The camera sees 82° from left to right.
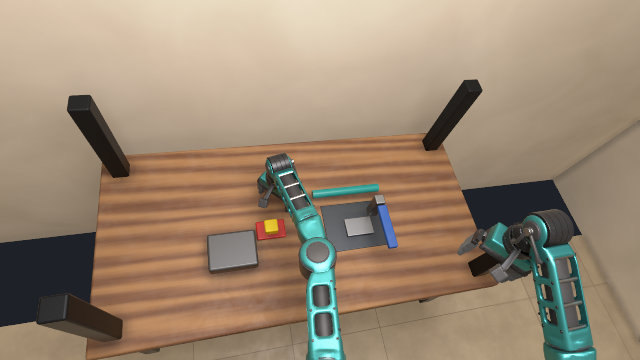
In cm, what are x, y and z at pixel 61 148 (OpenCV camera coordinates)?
(-88.5, -10.8, 127.4)

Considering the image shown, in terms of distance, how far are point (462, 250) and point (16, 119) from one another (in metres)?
1.307

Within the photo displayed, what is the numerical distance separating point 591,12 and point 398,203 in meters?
0.859

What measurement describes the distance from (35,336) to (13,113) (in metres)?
1.099

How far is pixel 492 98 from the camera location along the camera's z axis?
4.954ft

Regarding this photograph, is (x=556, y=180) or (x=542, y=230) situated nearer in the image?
(x=542, y=230)

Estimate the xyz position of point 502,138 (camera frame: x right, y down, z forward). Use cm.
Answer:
(90.4, -20.6, 184.2)

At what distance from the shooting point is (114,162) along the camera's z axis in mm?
1090

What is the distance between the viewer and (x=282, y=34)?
1028mm

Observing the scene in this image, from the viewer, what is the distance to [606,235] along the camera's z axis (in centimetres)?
219.0

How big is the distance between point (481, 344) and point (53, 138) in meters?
2.096

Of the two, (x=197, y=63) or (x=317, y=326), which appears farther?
(x=197, y=63)

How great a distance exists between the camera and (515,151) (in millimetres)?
2008

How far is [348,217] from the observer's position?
47.96 inches

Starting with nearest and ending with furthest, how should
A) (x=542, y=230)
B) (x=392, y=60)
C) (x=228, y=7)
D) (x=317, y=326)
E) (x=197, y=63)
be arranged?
1. (x=542, y=230)
2. (x=317, y=326)
3. (x=228, y=7)
4. (x=197, y=63)
5. (x=392, y=60)

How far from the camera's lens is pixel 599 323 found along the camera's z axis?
2.079 metres

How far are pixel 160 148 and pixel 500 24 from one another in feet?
4.035

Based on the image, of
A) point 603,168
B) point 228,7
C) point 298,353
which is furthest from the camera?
point 603,168

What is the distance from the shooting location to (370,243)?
118.6 centimetres

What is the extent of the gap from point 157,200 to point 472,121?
131.4 cm

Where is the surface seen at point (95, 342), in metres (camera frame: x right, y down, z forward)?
(-0.570, 0.413, 0.944)

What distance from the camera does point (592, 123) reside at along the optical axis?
74.26 inches

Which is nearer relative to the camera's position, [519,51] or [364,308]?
[364,308]
